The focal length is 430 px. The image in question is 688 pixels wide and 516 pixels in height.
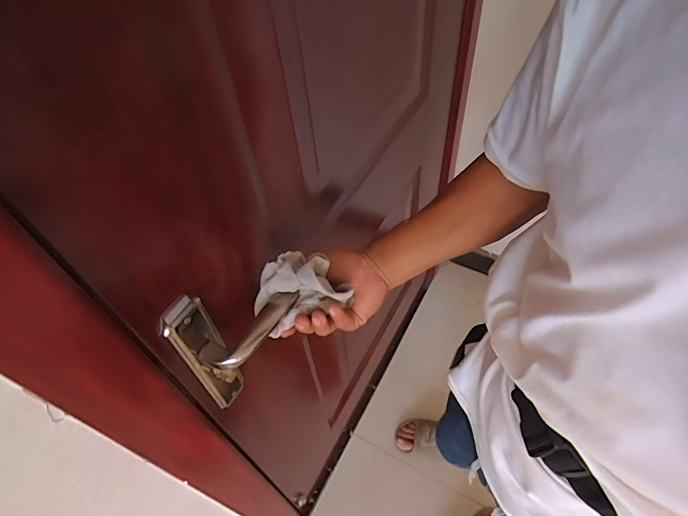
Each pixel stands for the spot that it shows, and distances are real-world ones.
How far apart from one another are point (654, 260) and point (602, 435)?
135 mm

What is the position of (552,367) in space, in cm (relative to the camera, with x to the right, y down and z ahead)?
(16.1, 8.5, 32.9)

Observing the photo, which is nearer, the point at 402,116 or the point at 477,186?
the point at 477,186

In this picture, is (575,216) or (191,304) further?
(191,304)

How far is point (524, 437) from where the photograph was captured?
362 millimetres

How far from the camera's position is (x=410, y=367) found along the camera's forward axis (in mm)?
1444

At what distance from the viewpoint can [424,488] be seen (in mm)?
1251

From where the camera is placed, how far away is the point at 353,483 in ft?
4.12

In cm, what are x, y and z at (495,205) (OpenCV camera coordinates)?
(16.3, -5.6, 45.8)

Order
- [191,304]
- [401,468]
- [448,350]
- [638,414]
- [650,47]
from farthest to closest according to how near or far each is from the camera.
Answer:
[448,350], [401,468], [191,304], [638,414], [650,47]

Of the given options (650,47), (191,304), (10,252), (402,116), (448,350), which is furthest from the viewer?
(448,350)

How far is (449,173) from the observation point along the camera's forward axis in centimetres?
117.3

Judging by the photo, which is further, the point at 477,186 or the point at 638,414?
the point at 477,186

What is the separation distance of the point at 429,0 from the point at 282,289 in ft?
1.80

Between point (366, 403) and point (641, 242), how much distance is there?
1261 mm

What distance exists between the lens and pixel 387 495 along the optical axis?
4.076 ft

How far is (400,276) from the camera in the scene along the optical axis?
516mm

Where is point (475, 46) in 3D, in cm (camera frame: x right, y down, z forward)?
(29.1, -46.8, 94.5)

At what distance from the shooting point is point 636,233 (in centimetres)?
24.0

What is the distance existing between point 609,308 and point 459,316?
1269 mm

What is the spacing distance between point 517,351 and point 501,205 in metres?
0.17

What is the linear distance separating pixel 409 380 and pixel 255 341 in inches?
41.73

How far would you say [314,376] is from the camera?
139.5cm
